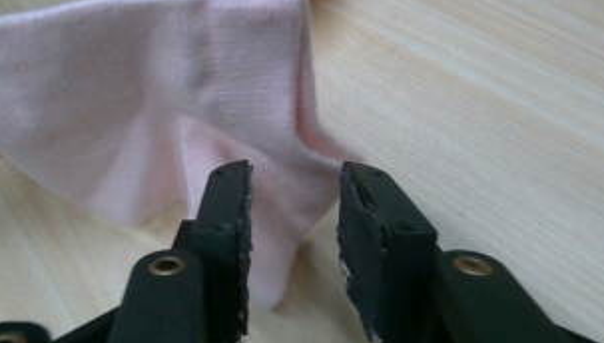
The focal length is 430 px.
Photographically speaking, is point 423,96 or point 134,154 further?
point 423,96

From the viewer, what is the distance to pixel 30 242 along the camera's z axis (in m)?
0.155

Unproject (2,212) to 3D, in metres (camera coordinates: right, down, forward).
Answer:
(-0.121, 0.017, 0.163)

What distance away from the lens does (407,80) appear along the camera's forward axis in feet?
0.518

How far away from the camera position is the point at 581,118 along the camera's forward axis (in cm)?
14.2

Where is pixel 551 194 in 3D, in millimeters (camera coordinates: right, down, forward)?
(72, 7, 134)

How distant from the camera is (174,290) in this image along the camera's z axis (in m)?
0.061

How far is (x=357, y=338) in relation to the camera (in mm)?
125

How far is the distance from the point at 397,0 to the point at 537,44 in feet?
0.171

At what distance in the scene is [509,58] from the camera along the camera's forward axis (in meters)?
0.155

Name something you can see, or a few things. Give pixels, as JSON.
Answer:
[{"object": "sock", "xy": [136, 82]}]

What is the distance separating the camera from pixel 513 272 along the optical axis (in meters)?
0.126

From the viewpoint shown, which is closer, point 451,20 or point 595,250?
point 595,250

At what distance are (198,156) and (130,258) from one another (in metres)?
0.053

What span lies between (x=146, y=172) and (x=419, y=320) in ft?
0.294

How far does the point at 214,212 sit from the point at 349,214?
0.094ft

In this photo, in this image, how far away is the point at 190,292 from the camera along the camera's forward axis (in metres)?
0.061
